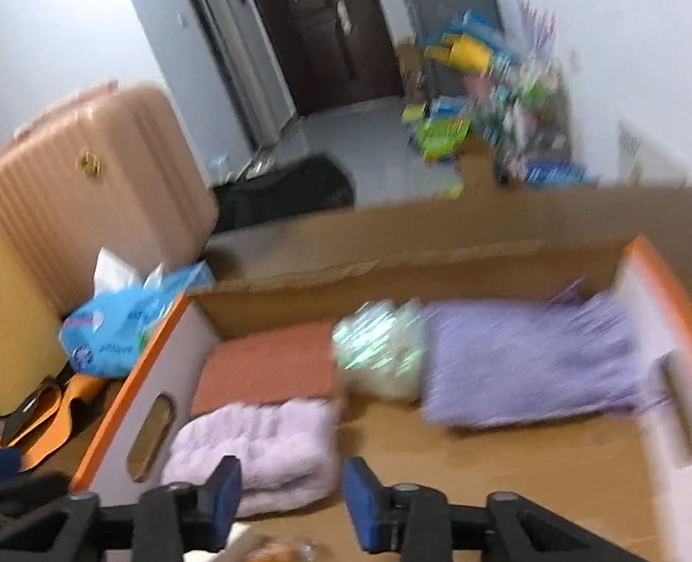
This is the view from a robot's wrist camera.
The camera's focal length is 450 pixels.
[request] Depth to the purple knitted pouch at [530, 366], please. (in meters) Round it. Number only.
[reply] 0.24
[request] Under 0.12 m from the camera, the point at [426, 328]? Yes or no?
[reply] no
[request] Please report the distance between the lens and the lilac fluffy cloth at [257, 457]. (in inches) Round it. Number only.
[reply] 9
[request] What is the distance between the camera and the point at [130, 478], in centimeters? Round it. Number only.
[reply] 23
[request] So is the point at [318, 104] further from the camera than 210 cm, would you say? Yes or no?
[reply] yes
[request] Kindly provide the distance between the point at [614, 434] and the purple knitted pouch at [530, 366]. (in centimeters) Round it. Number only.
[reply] 7
